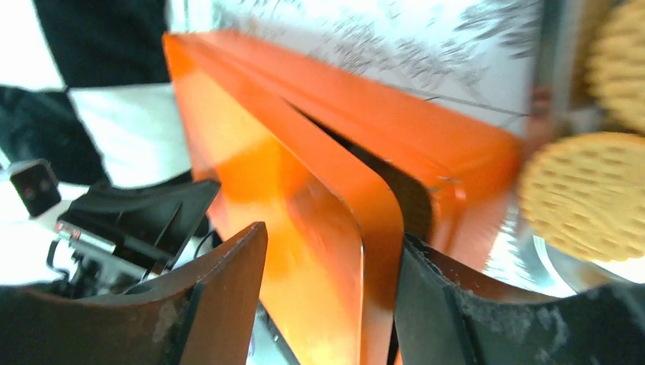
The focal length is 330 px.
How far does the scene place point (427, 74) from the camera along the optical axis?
6.56 inches

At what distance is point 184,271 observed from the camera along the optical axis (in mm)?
88

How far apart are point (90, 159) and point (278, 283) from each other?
0.38 m

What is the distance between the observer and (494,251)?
0.17 meters

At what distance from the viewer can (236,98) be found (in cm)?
17.1

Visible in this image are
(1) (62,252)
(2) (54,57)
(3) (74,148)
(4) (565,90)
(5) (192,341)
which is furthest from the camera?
(3) (74,148)

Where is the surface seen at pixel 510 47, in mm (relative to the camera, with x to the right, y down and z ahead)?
(74, -56, 131)

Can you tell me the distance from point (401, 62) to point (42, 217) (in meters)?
0.32

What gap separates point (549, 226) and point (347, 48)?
15.2cm

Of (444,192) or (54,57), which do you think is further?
(54,57)

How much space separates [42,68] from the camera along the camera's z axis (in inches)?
14.78

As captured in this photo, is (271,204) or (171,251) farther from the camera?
(171,251)

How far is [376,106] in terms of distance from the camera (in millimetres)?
162

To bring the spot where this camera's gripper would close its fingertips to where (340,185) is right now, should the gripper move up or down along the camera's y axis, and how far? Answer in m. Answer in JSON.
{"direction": "up", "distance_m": 0.018}

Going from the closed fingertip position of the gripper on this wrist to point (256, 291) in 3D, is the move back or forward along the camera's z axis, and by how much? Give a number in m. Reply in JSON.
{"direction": "back", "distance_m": 0.020}

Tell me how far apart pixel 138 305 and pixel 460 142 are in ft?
0.40

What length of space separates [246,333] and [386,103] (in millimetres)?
122

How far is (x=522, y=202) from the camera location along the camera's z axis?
12.3cm

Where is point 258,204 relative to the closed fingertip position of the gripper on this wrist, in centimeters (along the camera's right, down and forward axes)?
(-3.9, -0.7, 5.0)

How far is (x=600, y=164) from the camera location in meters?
0.10

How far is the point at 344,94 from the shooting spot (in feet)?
0.58

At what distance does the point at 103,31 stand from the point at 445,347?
0.47 meters

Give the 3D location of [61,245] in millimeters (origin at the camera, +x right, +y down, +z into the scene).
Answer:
(-234, 52, 289)

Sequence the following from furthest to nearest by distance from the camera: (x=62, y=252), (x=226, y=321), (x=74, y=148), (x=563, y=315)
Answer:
(x=74, y=148), (x=62, y=252), (x=226, y=321), (x=563, y=315)

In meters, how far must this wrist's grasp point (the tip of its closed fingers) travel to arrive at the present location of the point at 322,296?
0.03

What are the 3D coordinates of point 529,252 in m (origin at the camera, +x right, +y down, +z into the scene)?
(0.094, 0.031, 0.151)
